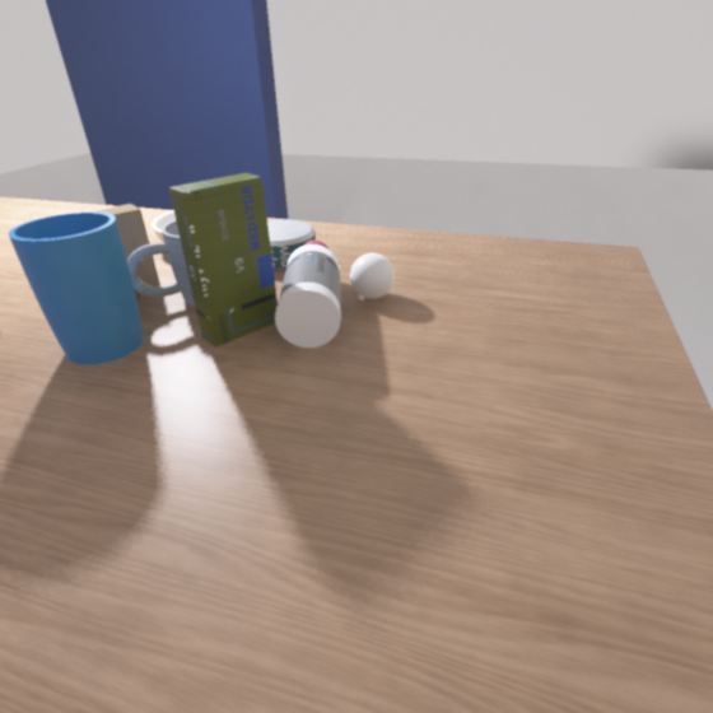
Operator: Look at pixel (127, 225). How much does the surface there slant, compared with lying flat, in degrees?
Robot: 90
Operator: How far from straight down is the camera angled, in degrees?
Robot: 58
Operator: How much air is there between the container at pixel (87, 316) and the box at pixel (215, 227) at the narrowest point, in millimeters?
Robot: 45
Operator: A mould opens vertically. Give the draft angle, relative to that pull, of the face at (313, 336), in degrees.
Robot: 0
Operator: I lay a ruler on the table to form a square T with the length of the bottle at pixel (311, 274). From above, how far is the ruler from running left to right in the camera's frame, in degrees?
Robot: 1
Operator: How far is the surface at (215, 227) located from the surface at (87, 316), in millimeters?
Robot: 116
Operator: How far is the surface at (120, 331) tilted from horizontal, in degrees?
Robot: 85
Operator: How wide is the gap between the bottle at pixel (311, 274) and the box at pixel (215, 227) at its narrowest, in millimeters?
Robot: 4
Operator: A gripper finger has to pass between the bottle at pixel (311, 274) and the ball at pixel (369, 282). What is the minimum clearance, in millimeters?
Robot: 10
